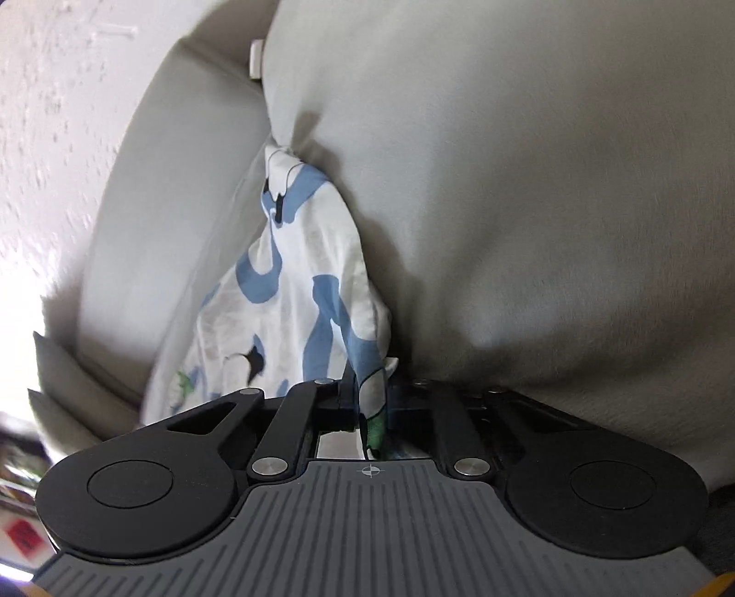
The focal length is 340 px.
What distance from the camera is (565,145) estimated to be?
0.075 meters

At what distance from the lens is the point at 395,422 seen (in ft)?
0.275

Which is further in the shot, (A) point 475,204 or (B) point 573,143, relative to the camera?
(A) point 475,204

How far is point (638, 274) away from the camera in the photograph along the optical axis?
0.203 ft

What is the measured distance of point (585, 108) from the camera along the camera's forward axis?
0.224ft

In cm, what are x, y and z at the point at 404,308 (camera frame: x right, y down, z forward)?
(1.1, 0.6, 13.3)

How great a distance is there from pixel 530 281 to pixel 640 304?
0.033 metres

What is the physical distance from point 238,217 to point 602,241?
1.429 ft

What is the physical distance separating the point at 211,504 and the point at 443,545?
0.037 m

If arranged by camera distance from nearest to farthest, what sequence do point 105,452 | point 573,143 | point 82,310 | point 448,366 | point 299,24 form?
point 105,452
point 573,143
point 448,366
point 299,24
point 82,310

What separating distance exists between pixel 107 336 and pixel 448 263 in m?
0.886

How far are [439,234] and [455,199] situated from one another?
0.013 metres

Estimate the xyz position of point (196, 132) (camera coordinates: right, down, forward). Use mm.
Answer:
(-278, -249, 439)

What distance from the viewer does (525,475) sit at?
0.052 metres

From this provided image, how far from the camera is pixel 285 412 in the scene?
74 mm

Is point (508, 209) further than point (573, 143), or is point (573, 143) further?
point (508, 209)

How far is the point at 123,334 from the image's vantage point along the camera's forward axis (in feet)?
2.130

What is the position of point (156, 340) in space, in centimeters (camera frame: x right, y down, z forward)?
(-49.2, 10.6, 65.4)

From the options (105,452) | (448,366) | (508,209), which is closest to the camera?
(105,452)

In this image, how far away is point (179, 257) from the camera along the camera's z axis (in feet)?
1.806

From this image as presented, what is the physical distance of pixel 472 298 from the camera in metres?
0.106
